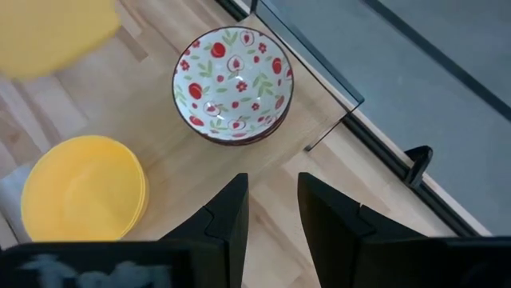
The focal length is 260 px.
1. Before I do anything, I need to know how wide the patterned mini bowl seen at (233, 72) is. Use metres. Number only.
0.118
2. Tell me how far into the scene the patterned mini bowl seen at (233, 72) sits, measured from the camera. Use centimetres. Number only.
30.0
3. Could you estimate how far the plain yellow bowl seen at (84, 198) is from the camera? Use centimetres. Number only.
28.8
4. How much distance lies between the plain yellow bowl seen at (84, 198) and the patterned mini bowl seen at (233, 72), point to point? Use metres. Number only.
0.220
